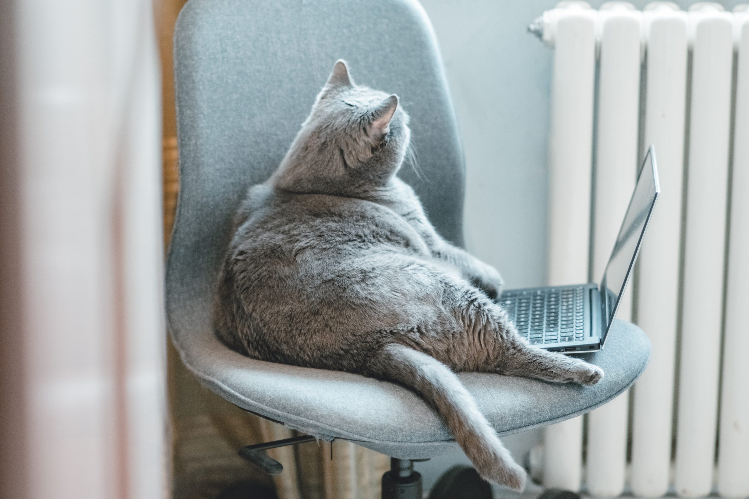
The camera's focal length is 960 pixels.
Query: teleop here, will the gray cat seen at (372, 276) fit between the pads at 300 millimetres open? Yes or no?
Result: Yes
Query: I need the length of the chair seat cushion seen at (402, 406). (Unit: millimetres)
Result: Roughly 399 millimetres
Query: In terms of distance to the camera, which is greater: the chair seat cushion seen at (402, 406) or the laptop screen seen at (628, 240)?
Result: The laptop screen
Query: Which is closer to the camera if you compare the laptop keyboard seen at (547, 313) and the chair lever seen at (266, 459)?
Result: The chair lever
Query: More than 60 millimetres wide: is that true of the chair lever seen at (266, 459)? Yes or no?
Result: No
